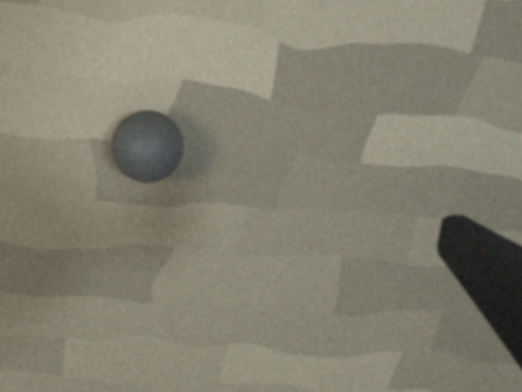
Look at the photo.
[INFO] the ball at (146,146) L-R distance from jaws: Left by 2.4 centimeters.
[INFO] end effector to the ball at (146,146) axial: 16.0 centimeters.
